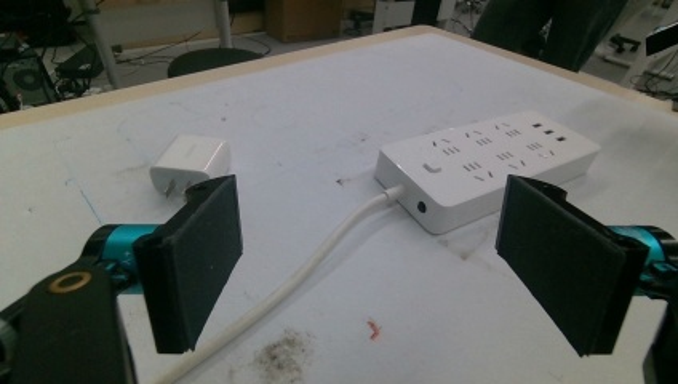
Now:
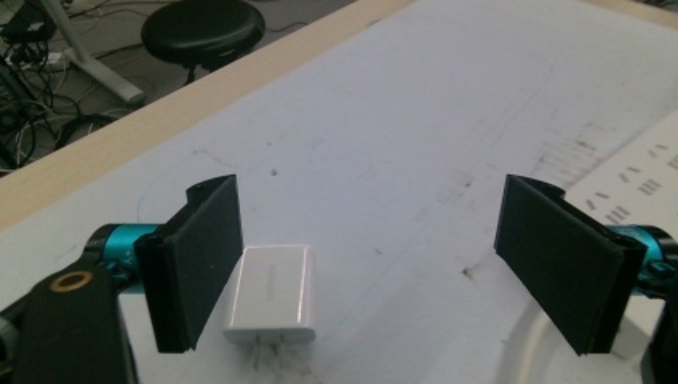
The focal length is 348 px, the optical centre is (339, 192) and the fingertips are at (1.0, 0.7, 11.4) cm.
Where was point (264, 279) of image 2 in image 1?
[185, 150]
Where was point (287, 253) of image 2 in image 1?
[207, 141]
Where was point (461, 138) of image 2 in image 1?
[370, 117]
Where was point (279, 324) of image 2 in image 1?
[189, 168]
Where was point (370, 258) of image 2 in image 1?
[272, 166]
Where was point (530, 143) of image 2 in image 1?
[422, 125]
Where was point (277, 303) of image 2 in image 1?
[191, 160]
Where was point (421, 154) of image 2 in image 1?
[336, 121]
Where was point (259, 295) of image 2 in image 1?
[179, 155]
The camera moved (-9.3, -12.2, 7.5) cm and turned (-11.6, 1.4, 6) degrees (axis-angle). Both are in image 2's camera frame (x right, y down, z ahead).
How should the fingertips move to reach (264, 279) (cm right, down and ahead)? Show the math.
Same point in image 1: (185, 150)
Lens distortion: small
Without the rotation = (185, 150) rotated by (11.6, -1.4, -6) degrees = (160, 93)
Shift in y = 93 - 279 = -186 px
Pixels from centre = 93 - 192 = -99 px
Depth = (focal length · move down - pixels from centre · move ahead) / shift = (348 · (-12.2) - (-99) · 7.5) / (-186) = (-4245.6 - (-742.5)) / (-186) = -3503.1 / (-186) = 18.8 cm
Right of the camera = (x - centre x) · depth / focal length = (264 - 339) · 18.8 / 348 = -4.1 cm
Down from the camera = (y - centre y) · depth / focal length = (279 - 192) · 18.8 / 348 = 4.7 cm
Offset = (right, down, depth) - fingertips = (-4.1, 4.7, 18.8) - (1.0, 0.7, 11.4) = (-5.1, 4.0, 7.4) cm
Between the fingers? no
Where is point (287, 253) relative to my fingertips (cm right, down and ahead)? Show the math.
Same point in image 1: (207, 141)
Lens distortion: small
Without the rotation = (207, 141) rotated by (11.6, -1.4, -6) degrees = (182, 81)
Shift in y = 81 - 253 = -172 px
Pixels from centre = 81 - 192 = -111 px
Depth = (focal length · move down - pixels from centre · move ahead) / shift = (348 · (-12.2) - (-111) · 7.5) / (-172) = (-4245.6 - (-832.5)) / (-172) = -3413.1 / (-172) = 19.8 cm
Right of the camera = (x - centre x) · depth / focal length = (287 - 339) · 19.8 / 348 = -3.0 cm
Down from the camera = (y - centre y) · depth / focal length = (253 - 192) · 19.8 / 348 = 3.5 cm
Offset = (right, down, depth) - fingertips = (-3.0, 3.5, 19.8) - (1.0, 0.7, 11.4) = (-4.0, 2.8, 8.4) cm
Between the fingers? no
